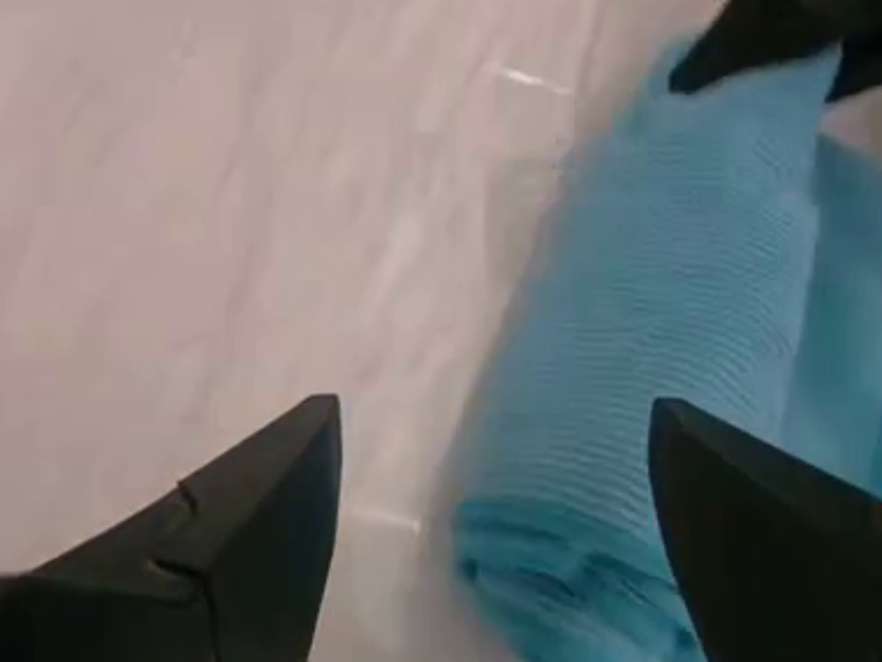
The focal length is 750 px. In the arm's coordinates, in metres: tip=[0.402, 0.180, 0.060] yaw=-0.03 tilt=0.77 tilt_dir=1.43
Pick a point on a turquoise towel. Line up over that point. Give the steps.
Turquoise towel: at (737, 281)
Spot straight below the gripper: (457, 473)
Gap right in the picture ≈ 0.055 m
Gap up in the picture ≈ 0.037 m
Picture right, in the arm's axes = (cos(yaw), sin(yaw)) = (cos(-0.03), sin(-0.03)) = (1.000, -0.030)
Picture up, in the arm's axes = (-sin(yaw), cos(yaw)) = (0.030, 1.000)
Move = gap right × picture right + gap up × picture up = 0.055 × (1.000, -0.030) + 0.037 × (0.030, 1.000) = (0.056, 0.035) m
Goal = tip + move = (0.402, 0.180) + (0.056, 0.035) = (0.458, 0.215) m
Distance to move = √(0.056² + 0.035²) = 0.066 m
Lined up to begin with (within 0.02 m)? 0.066 ≥ 0.02, so no
